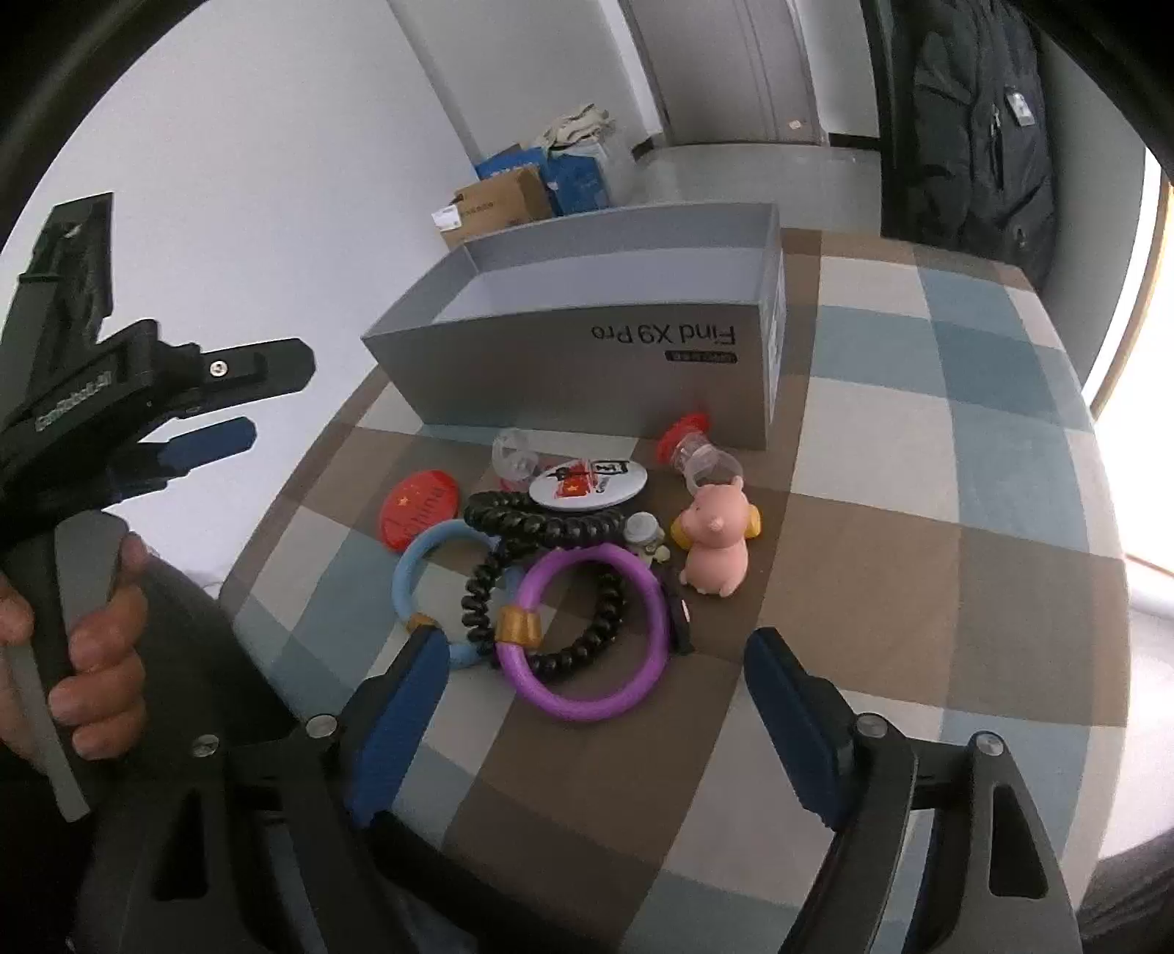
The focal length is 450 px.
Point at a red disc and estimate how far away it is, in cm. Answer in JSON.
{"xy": [425, 498], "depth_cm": 18.8}
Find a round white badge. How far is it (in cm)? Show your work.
Location: (577, 485)
Opposite edges: (530, 485), (644, 485)
Span in the image = 644 - 530 = 114 px
Real span ≈ 4.0 cm
Distance from the camera = focal length * real span / span in the image = 450 * 4.0 / 114 = 15.8 cm
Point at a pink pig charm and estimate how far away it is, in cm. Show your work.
Location: (715, 521)
Opposite edges: (715, 484), (715, 593)
Span in the image = 593 - 484 = 109 px
Real span ≈ 3.2 cm
Distance from the camera = focal length * real span / span in the image = 450 * 3.2 / 109 = 13.2 cm
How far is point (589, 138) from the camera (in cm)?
104.2
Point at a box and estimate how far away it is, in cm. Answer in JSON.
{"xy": [629, 319], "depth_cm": 13.0}
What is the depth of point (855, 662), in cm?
10.8
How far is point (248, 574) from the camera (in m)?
0.214
